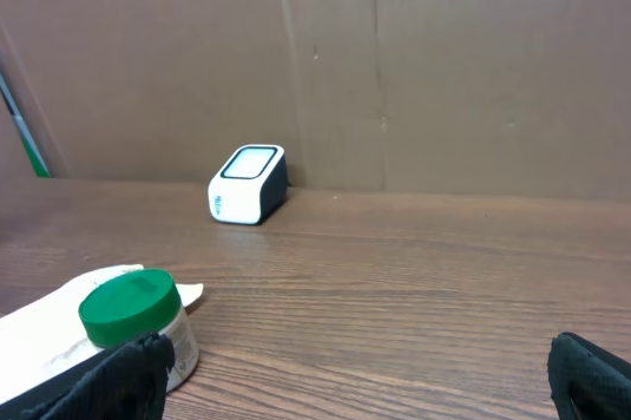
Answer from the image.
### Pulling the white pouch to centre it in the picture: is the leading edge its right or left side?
right

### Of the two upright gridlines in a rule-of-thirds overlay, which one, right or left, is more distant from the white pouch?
right

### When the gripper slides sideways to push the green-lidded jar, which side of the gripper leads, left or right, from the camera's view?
left

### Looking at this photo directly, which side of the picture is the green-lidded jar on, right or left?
left

